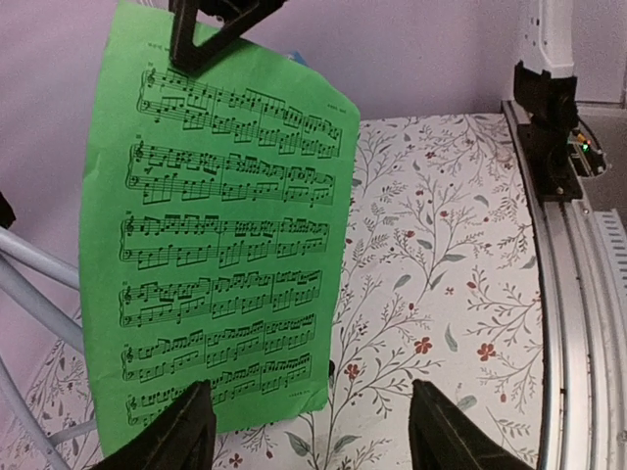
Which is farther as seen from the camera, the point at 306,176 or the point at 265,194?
the point at 306,176

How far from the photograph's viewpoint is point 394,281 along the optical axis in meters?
0.367

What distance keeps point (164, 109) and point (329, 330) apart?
8.76 inches

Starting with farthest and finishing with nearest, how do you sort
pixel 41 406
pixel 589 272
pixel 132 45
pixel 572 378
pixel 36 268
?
pixel 41 406, pixel 589 272, pixel 572 378, pixel 36 268, pixel 132 45

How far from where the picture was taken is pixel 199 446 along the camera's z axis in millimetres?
80

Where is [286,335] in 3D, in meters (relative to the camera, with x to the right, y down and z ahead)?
(-0.019, 0.083, 0.255)

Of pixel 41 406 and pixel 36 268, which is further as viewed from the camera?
pixel 41 406

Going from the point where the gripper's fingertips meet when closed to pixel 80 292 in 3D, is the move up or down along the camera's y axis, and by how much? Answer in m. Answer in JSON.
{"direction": "up", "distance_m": 0.020}

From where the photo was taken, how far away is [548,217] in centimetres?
34.9

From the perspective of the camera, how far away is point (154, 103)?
153mm

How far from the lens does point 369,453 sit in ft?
0.792

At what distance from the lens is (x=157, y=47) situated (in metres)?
0.146

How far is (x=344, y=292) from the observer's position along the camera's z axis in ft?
1.241

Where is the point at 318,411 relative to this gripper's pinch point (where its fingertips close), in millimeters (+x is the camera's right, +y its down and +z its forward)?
(8, 119, 191)

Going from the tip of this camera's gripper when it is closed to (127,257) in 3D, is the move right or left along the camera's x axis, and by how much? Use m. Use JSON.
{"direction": "left", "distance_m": 0.098}

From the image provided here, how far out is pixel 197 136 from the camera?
0.576 feet

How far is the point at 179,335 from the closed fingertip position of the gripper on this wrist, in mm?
125

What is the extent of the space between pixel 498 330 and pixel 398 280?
0.413 ft

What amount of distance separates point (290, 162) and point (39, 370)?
59.5 cm

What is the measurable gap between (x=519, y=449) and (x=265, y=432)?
0.234 m

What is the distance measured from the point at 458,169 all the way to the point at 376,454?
0.401 meters

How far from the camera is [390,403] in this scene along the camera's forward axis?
0.885ft

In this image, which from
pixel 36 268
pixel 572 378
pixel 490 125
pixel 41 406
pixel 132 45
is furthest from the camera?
pixel 490 125

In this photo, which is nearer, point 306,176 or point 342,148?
point 306,176

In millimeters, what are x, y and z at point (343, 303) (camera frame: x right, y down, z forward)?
(37, 81, 368)

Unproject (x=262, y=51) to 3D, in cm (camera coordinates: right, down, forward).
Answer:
(-3.1, -11.4, 18.9)

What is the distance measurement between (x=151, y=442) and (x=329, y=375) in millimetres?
271
